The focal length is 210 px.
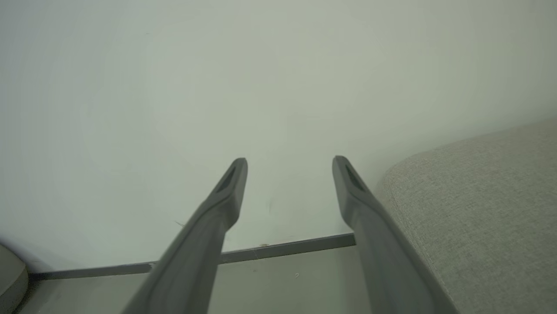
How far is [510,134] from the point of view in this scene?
256mm

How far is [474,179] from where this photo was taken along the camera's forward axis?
0.694 ft

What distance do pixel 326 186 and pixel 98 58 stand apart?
49.1 cm

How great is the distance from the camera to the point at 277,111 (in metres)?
0.391

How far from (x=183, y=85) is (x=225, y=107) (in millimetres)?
80

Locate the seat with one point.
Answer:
[478,209]

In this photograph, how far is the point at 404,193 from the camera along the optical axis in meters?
0.249

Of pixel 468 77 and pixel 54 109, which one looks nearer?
pixel 468 77

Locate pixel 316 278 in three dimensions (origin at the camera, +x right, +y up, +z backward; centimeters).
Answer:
(9.3, -30.4, -53.3)

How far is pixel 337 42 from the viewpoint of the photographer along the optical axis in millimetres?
322

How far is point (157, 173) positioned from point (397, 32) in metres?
0.532

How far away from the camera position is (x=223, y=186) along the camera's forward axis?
0.091 metres

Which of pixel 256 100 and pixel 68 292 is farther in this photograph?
pixel 68 292

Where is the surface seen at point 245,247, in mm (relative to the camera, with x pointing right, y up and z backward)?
(-93, -262, -617)

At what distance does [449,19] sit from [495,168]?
220 millimetres

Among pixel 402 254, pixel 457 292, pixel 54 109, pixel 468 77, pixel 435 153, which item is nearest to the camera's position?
pixel 402 254

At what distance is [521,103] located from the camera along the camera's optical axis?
345 mm

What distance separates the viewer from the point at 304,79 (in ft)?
1.168
